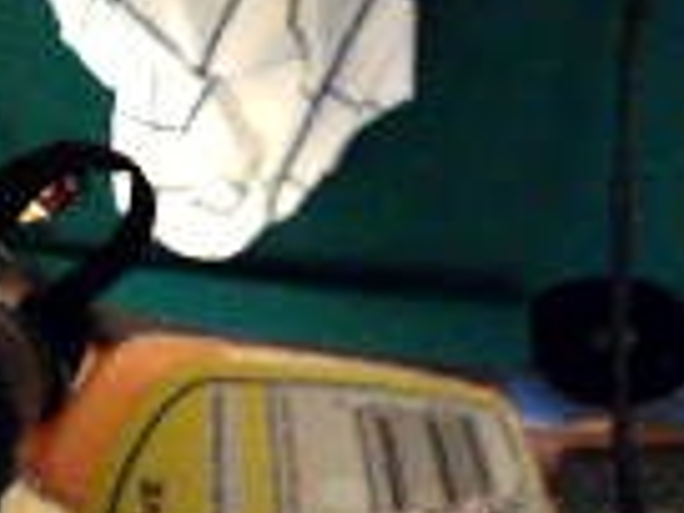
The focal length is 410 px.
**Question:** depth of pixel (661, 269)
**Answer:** 19.3 centimeters

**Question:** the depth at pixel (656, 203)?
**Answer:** 17.6 centimeters

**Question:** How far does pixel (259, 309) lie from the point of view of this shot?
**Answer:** 30.7 centimeters

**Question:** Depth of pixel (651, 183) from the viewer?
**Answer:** 17.2 centimeters

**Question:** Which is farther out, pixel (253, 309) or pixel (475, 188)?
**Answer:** pixel (253, 309)

